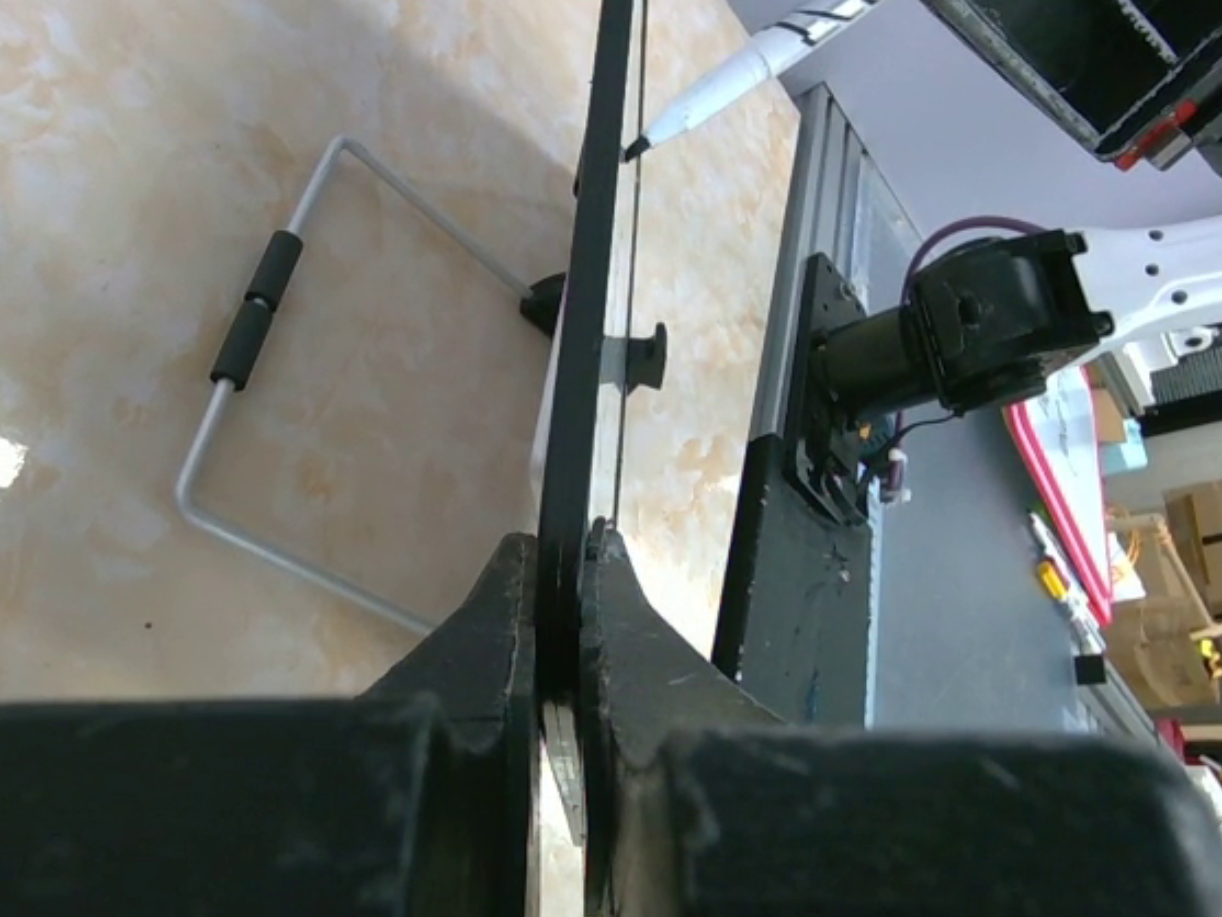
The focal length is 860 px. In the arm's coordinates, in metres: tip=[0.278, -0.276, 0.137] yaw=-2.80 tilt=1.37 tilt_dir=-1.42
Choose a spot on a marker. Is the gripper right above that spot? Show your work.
Marker: pixel (839, 3)
Spot straight below the gripper: (242, 648)
Error right in the picture ≈ 0.028 m
Error up in the picture ≈ 0.114 m
Picture right, in the arm's axes = (cos(yaw), sin(yaw)) = (cos(-2.80), sin(-2.80)) = (-0.942, -0.335)
Picture up, in the arm's axes = (-sin(yaw), cos(yaw)) = (0.335, -0.942)
Move = error right · picture right + error up · picture up = 0.028 · (-0.942, -0.335) + 0.114 · (0.335, -0.942) = (0.012, -0.117) m
Target = tip + move = (0.278, -0.276) + (0.012, -0.117) = (0.290, -0.393) m
Distance to move = √(0.012² + (-0.117)²) = 0.118 m
Lined up (within 0.02 m)? 0.118 ≥ 0.02, so no
